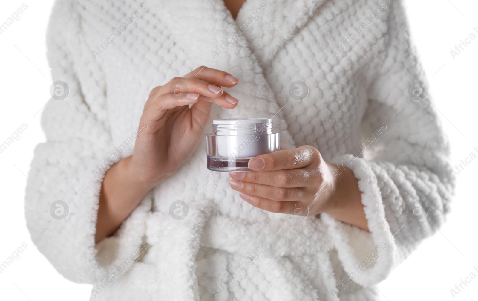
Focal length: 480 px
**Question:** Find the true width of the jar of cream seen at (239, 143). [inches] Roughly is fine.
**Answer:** 3

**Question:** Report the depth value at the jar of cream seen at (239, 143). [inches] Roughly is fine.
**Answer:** 17

